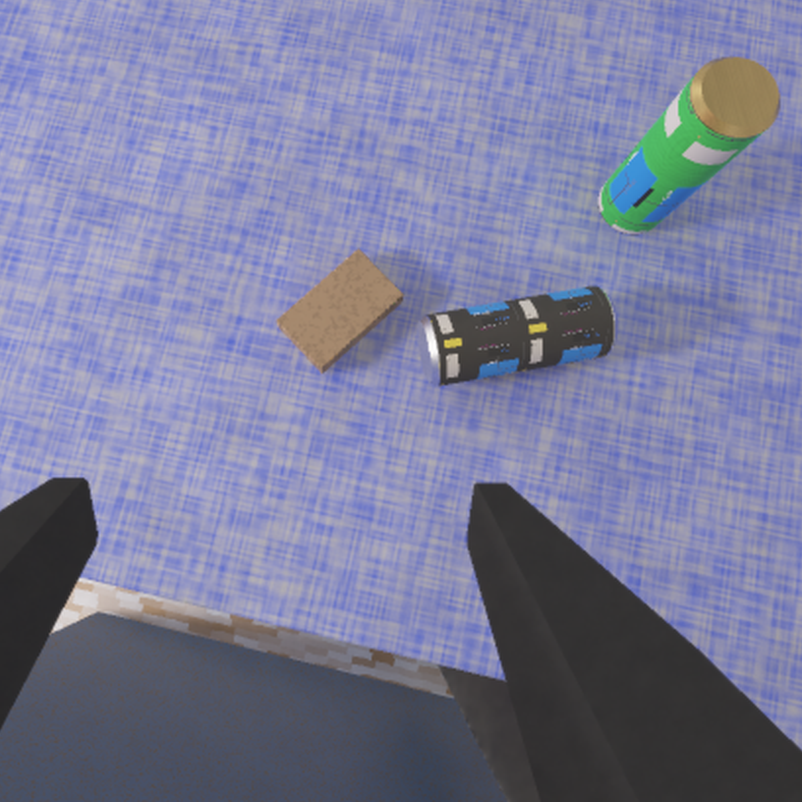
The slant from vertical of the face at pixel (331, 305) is 90 deg.
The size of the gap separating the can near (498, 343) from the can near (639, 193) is 2.6 inches.
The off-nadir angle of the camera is 11 deg.
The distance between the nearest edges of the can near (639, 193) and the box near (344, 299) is 7.0 inches.
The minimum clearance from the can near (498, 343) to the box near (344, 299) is 0.9 inches.
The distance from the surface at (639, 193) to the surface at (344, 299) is 8.8 inches.
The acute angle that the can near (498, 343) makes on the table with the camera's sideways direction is 11 deg.
